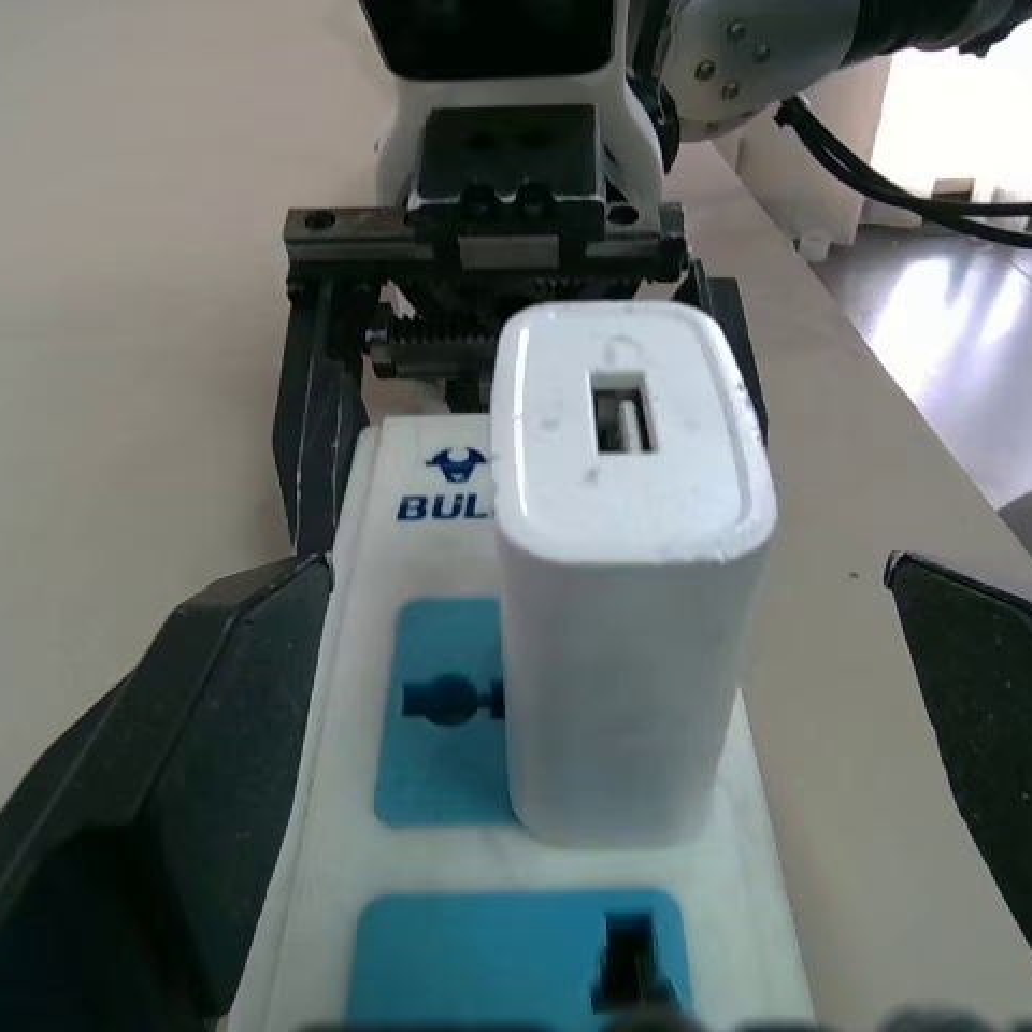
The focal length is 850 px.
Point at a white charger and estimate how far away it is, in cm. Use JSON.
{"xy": [637, 504], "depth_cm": 7.7}
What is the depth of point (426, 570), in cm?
13.5
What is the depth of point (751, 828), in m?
0.105
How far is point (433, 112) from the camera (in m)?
0.168
